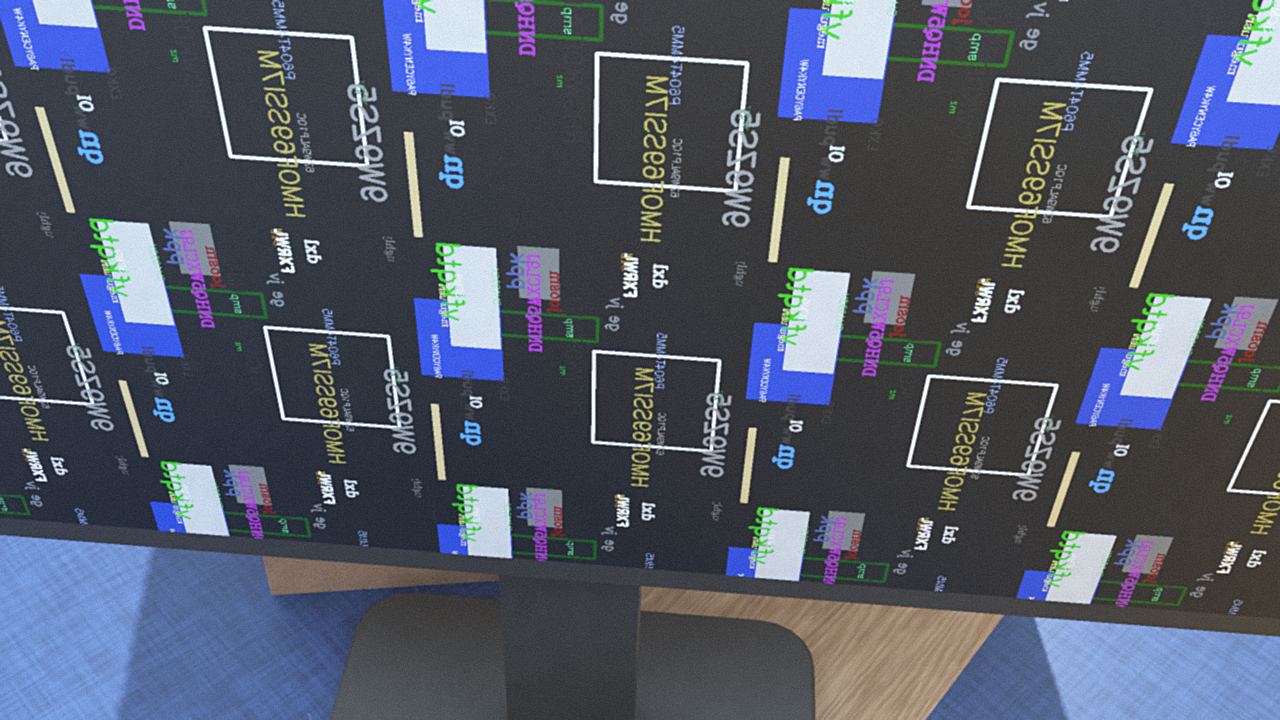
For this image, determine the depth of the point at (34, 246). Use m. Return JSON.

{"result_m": 0.428}

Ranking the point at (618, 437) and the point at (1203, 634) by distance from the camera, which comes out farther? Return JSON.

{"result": "point at (1203, 634)"}

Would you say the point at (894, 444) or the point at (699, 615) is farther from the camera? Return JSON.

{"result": "point at (699, 615)"}

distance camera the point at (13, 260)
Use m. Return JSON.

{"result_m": 0.432}

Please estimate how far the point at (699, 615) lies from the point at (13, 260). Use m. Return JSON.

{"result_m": 0.362}

